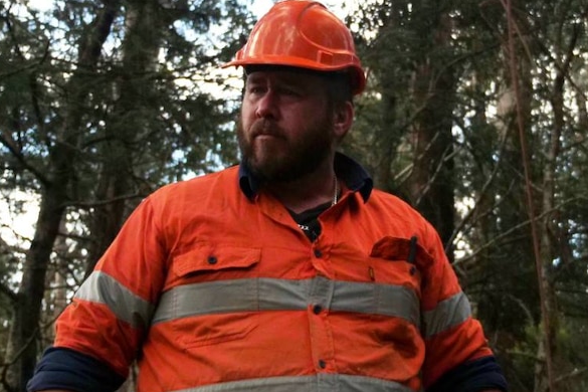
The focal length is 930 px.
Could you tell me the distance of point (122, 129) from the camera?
25.6 ft

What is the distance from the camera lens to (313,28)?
8.51 feet

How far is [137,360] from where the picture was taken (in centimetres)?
231

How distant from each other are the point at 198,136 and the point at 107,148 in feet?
2.65

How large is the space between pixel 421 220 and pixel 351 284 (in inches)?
18.8

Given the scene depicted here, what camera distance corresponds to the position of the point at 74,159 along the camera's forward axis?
8184 millimetres

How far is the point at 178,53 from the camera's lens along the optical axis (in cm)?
820

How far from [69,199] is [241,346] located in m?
6.78

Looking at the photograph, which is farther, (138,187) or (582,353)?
(582,353)

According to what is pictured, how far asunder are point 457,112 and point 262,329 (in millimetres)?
8147

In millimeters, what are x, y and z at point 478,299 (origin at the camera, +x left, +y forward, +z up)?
(-2199, 11107, -1225)

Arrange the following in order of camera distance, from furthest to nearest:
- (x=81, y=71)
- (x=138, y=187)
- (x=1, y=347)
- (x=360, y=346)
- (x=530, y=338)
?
(x=1, y=347) > (x=530, y=338) > (x=138, y=187) > (x=81, y=71) > (x=360, y=346)

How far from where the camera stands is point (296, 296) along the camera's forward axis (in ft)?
7.20

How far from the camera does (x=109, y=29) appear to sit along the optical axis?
327 inches

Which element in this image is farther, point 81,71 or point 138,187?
point 138,187

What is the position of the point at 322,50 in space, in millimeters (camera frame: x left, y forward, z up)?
(-77, 2561, 397)

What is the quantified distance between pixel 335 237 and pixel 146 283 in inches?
19.1

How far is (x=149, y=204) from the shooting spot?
2354 millimetres

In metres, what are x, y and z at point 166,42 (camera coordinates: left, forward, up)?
(1.13, 8.26, 1.35)

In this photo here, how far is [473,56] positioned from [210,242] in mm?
7564

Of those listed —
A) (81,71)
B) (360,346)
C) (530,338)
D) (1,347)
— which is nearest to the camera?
(360,346)

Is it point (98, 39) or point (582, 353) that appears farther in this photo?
point (582, 353)

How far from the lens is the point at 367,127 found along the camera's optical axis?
401 inches
